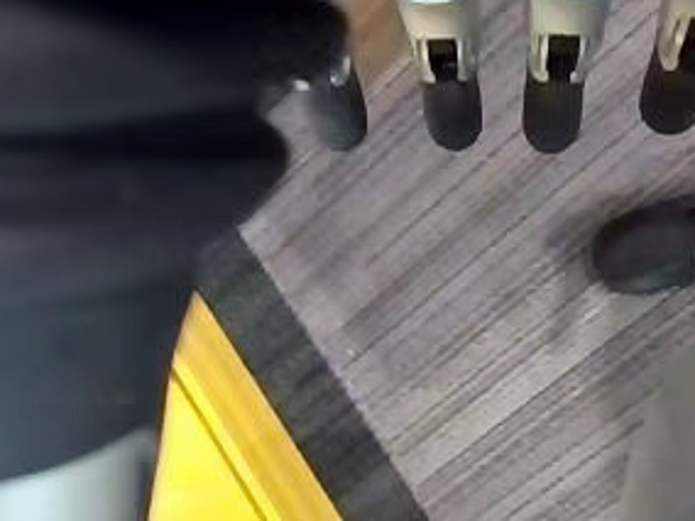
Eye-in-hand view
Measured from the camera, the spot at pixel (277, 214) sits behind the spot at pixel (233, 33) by six hundred seventy-five millimetres.
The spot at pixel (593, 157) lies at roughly six hundred nine millimetres from the camera.
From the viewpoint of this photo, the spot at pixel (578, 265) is six hundred twenty millimetres away.
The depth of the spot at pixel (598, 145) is six hundred six millimetres.
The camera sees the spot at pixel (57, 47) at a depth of fifty-six millimetres.
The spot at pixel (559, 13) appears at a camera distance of one hundred sixty-two millimetres.
